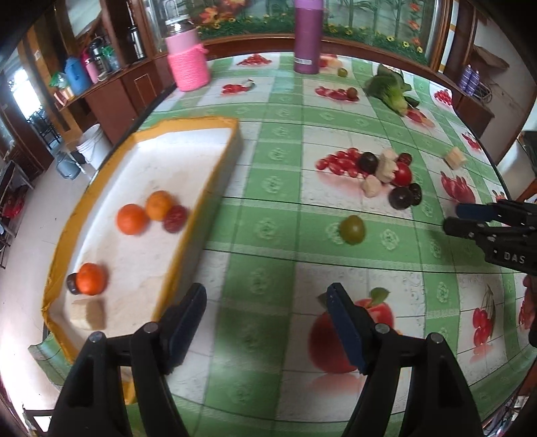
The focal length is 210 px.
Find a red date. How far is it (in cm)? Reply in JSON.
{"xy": [175, 219], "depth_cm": 18.4}
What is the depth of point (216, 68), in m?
0.421
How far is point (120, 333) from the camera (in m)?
0.145
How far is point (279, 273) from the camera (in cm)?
17.3
